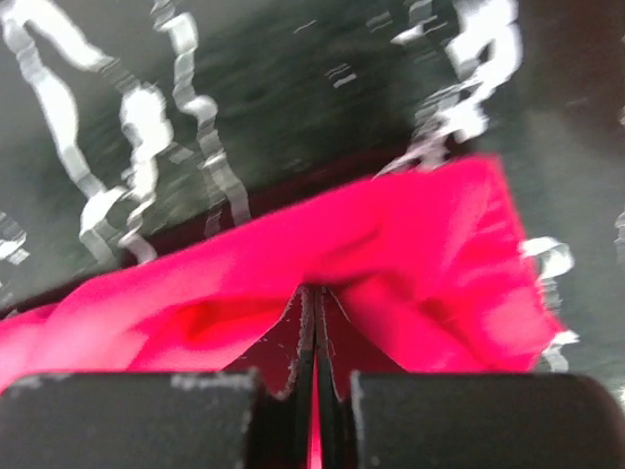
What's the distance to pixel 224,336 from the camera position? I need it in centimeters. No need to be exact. around 14 cm
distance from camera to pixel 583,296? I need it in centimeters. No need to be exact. around 15 cm
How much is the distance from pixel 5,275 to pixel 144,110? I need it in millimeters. around 84 mm
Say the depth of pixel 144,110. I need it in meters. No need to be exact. around 0.14 m
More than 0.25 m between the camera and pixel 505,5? no
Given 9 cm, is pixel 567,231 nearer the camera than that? no
